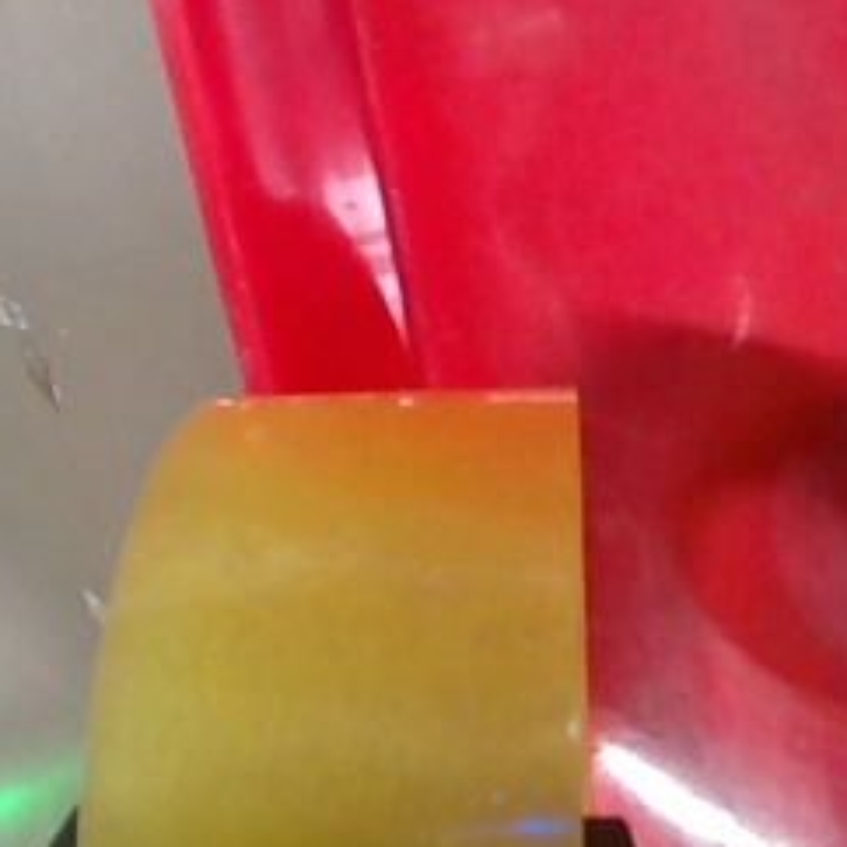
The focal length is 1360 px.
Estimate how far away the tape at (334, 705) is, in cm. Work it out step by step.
Physical size ~ 4.8 cm
Edge pixels: (85, 810), (582, 810)
Apparent size = 582 - 85 = 497 px
Distance from the camera = focal length * physical size / apparent size = 1360 * 4.8 / 497 = 13.1 cm
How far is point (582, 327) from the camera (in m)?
0.223
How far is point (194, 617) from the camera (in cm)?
13.7
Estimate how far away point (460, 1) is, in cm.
21.9
